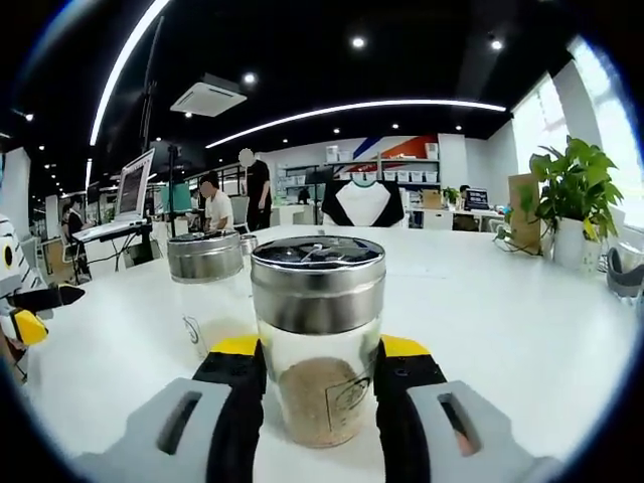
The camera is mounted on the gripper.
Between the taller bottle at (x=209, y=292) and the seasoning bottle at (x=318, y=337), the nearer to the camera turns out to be the seasoning bottle.
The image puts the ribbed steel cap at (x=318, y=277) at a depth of 0.07 meters.
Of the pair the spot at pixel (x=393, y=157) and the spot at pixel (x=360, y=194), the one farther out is the spot at pixel (x=393, y=157).
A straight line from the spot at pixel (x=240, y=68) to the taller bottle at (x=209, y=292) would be 3.29 meters long.
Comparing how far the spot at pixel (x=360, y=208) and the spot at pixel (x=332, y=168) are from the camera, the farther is the spot at pixel (x=332, y=168).
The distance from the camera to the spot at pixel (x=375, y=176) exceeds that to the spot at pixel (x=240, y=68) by 2.84 meters.
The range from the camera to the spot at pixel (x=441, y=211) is 2.30 meters.
